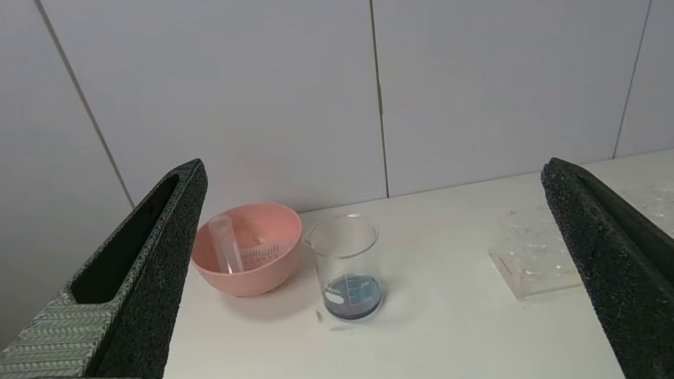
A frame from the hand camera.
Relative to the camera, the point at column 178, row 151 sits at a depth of 63.1 centimeters.
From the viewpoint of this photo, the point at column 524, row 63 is 61.6 centimeters away.
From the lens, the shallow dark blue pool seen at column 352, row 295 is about 49.6 centimeters away.
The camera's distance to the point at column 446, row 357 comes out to 45.6 centimeters.
